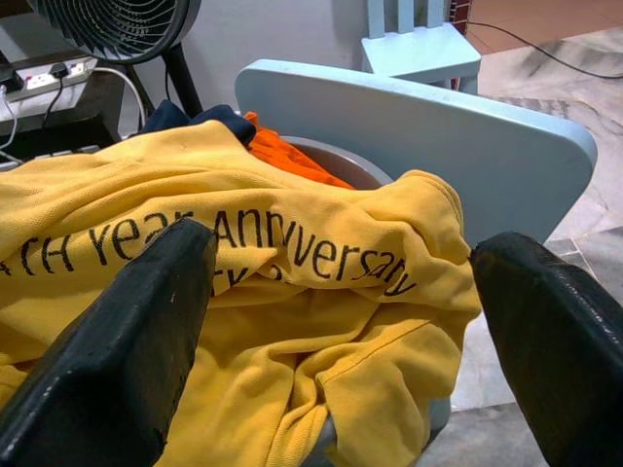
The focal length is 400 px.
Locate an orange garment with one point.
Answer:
(292,156)

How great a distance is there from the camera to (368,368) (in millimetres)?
246

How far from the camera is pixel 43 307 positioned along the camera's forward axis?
0.722 feet

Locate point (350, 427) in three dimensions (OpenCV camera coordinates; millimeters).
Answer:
(23, 117, 232)

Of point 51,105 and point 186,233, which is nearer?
point 186,233

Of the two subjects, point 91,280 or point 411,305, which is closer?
point 91,280

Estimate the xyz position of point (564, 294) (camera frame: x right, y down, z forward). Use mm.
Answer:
(44, 11, 69)

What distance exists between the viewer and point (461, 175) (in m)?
0.365

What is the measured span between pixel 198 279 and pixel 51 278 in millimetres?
179

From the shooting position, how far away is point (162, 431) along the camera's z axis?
7.2 cm

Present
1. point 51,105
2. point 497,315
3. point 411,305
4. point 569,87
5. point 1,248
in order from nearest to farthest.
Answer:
point 497,315
point 1,248
point 411,305
point 51,105
point 569,87

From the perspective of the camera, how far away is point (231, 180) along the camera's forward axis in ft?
0.842

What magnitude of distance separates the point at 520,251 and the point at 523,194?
0.967 feet

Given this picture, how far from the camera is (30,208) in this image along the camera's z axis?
229 mm

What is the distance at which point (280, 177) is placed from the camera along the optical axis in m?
0.275

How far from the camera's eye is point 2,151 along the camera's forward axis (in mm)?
871

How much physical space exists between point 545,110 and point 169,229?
5.246 ft

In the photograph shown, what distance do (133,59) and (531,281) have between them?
0.709m
